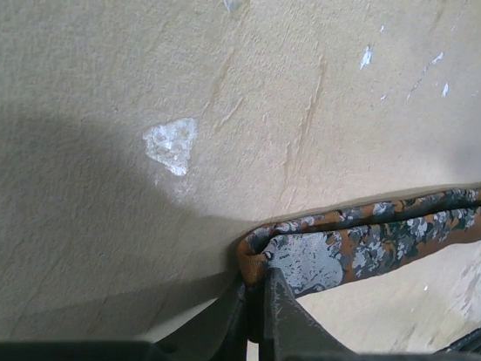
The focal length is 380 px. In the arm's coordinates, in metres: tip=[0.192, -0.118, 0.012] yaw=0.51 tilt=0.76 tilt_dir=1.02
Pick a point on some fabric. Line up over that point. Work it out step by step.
Fabric: pixel (336, 248)
Spot straight below the gripper: (251, 268)
Gap right in the image ~ 0.040 m
Gap up in the image ~ -0.002 m
Image right, in the arm's axes = (cos(yaw), sin(yaw)) = (cos(0.51), sin(0.51)) = (0.873, 0.488)
Image up, in the arm's axes = (-sin(yaw), cos(yaw)) = (-0.488, 0.873)
Move = gap right * image right + gap up * image up = 0.040 * (0.873, 0.488) + (-0.002) * (-0.488, 0.873) = (0.036, 0.018) m
Goal = tip + move = (0.192, -0.118) + (0.036, 0.018) = (0.228, -0.100) m
Length of the move = sqrt(0.036**2 + 0.018**2) = 0.040 m
Already lined up (within 0.02 m)? 0.040 >= 0.02, so no
